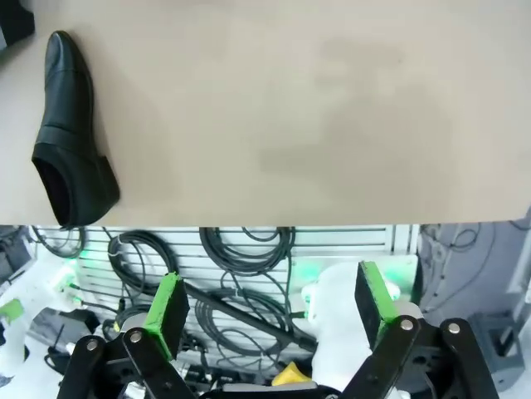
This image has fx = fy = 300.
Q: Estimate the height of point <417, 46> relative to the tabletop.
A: about 0.000 m
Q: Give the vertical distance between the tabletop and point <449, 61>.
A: about 0.000 m
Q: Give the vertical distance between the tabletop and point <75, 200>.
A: about 0.079 m
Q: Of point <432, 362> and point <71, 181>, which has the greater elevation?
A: point <432, 362>
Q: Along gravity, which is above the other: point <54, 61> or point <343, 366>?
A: point <343, 366>
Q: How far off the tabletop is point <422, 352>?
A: about 0.248 m
